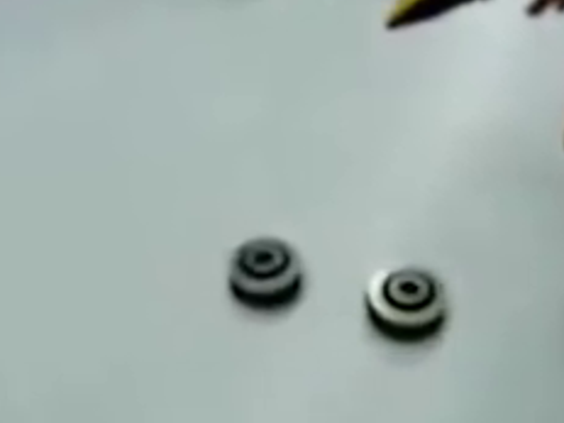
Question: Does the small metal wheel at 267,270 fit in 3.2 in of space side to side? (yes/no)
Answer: Yes

